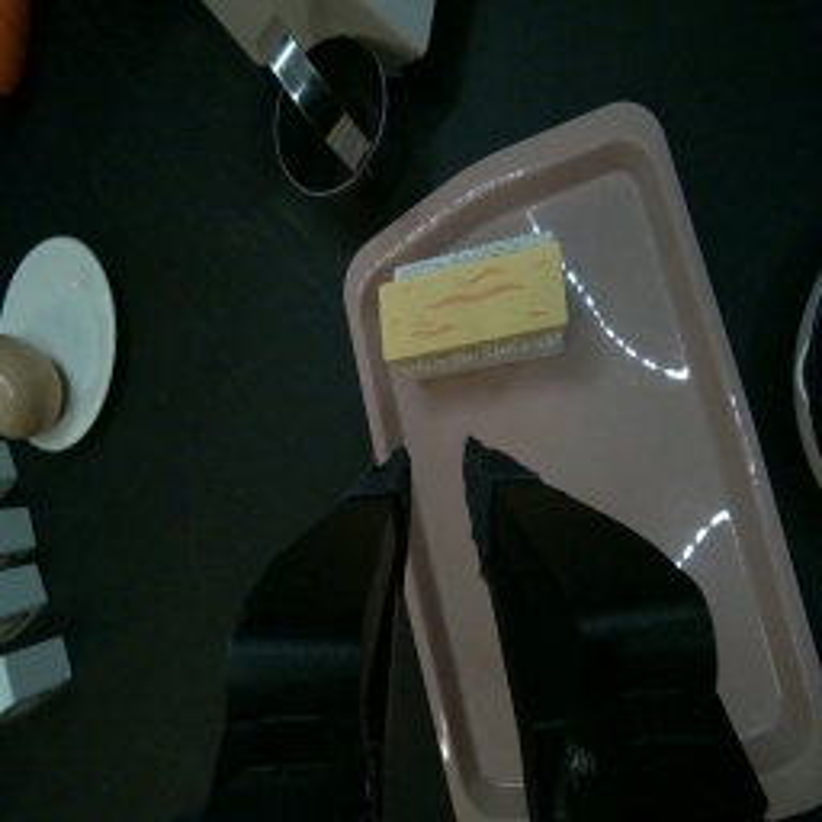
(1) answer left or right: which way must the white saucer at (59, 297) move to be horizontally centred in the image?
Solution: right
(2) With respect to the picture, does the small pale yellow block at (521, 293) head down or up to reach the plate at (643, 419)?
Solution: down
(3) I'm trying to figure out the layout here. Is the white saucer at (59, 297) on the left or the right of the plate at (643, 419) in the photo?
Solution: left
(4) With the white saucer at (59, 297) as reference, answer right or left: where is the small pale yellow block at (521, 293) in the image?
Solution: right
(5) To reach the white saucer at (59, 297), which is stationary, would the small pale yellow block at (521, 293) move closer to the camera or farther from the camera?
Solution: farther
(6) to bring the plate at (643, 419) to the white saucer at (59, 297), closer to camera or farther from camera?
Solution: farther
